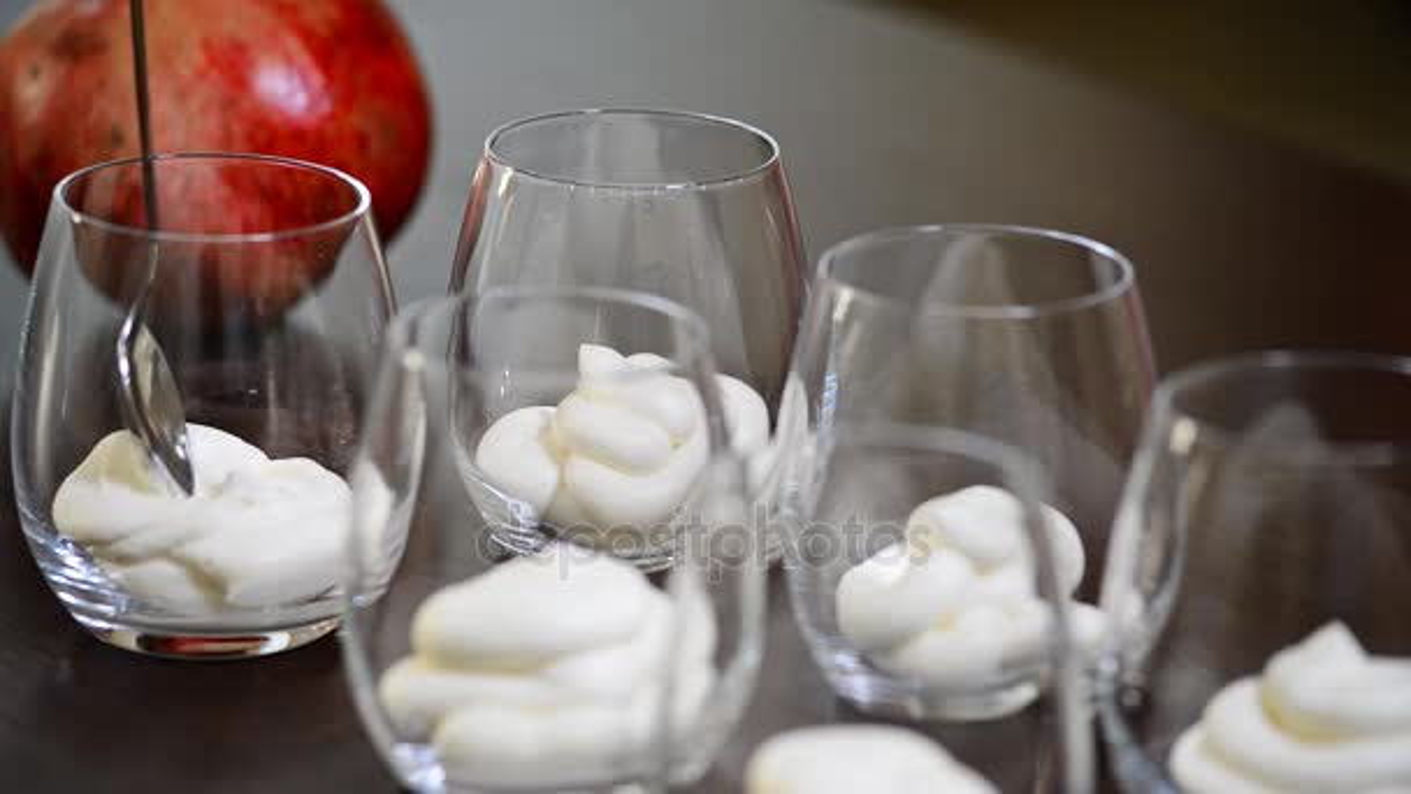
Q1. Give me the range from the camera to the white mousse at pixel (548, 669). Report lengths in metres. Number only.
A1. 0.585

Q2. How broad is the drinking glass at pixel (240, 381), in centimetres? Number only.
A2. 7.4

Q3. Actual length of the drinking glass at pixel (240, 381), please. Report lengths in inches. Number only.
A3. 4.3

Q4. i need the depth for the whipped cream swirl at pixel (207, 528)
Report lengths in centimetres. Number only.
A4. 66.8

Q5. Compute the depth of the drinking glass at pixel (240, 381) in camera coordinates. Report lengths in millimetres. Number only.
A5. 688

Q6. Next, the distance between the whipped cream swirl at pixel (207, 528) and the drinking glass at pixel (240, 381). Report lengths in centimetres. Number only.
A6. 3.7

